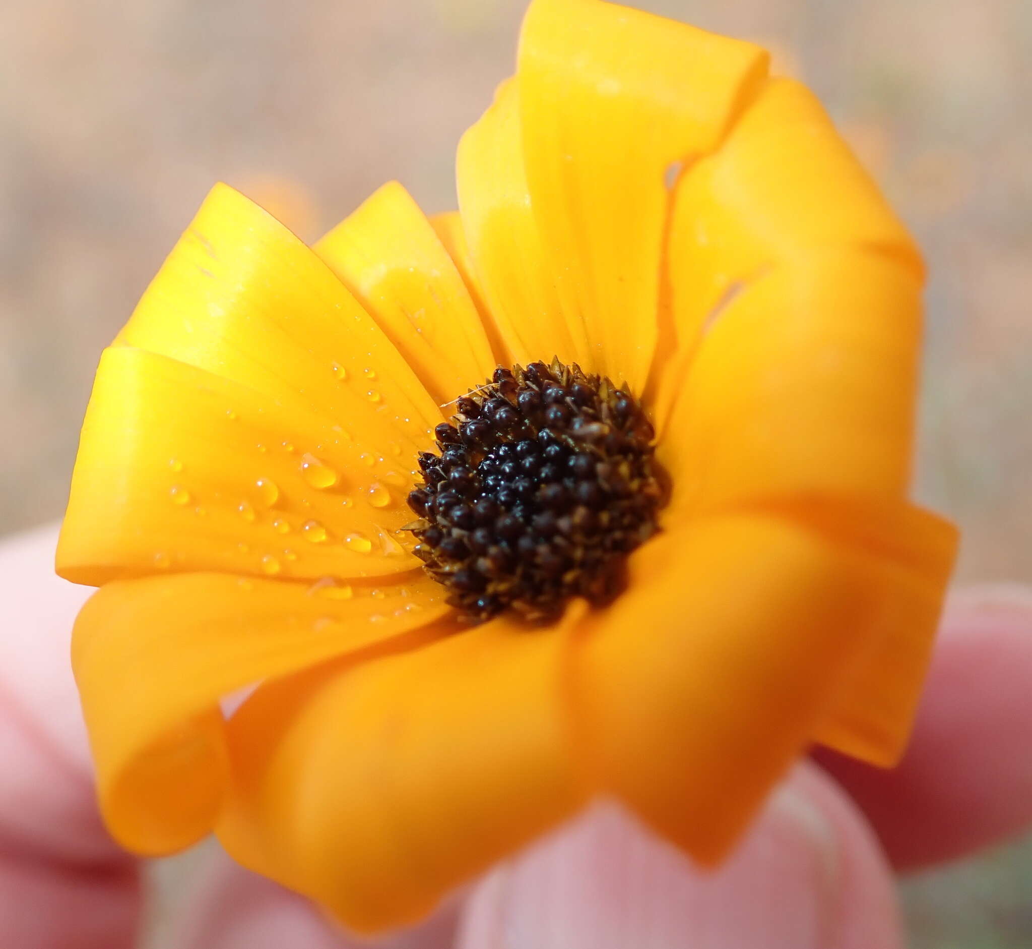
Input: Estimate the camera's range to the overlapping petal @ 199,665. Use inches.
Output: 2 inches
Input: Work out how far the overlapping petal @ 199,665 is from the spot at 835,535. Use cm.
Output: 2 centimeters
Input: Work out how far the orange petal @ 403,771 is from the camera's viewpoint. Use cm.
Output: 5 centimeters
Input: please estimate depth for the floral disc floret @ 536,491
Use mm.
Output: 60 millimeters
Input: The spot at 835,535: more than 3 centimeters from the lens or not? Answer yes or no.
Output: yes
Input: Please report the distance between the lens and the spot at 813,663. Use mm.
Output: 45 millimeters
